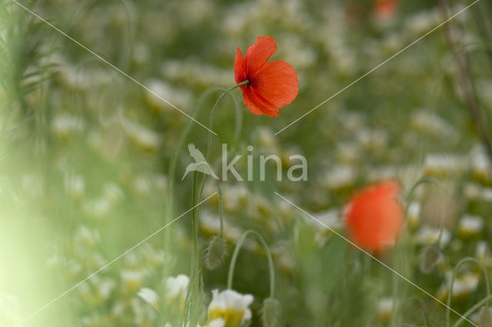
range to the green seed pod at pixel (215, 252): 62 centimetres
Distance (the green poppy stem at pixel (268, 257), the red poppy flower at pixel (265, 78)): 11 centimetres
the red poppy flower at pixel (265, 78) distance from viewpoint: 64 centimetres
point (357, 209) depth (from camera): 82 centimetres
sensor-to-curved stem at pixel (182, 142) distance: 62 centimetres
